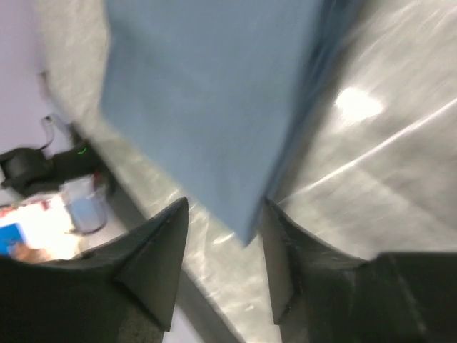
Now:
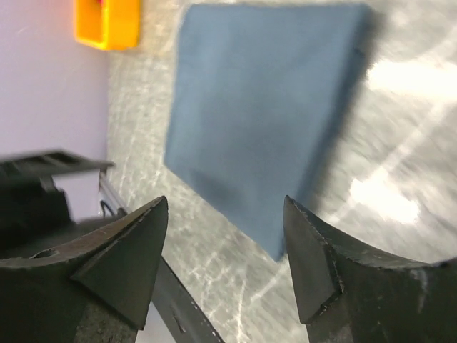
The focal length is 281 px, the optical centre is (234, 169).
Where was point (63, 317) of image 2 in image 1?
on the gripper
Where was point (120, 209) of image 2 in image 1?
[70, 124]
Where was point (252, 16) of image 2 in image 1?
out of view
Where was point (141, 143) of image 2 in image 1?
[78, 50]
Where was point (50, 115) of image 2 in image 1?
out of view
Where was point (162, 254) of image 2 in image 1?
[122, 180]
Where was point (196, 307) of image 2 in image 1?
hidden
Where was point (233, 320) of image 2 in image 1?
[198, 254]
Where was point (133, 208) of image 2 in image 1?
[84, 126]
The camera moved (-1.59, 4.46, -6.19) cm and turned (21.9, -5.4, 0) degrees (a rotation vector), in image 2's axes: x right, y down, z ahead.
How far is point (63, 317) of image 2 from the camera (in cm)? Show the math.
Match in image 1: it moves with the camera, so can't triangulate
Depth by eye ≈ 6.3 cm
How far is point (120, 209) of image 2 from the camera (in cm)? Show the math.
Match in image 1: (70, 124)
Lens distortion: small
Without the rotation = (70, 124) rotated by (-21.9, 5.4, 0) degrees = (102, 232)
Shift in y = 232 − 209 = 23 px
Pixels from centre = 232 − 169 = 63 px
Depth = (focal length × move down − pixels from centre × move ahead) ÷ shift = (281 × 4.46 − 63 × (-6.19)) ÷ 23 = (1253.26 − (-389.97)) ÷ 23 = 1643.23 ÷ 23 = 71.4 cm
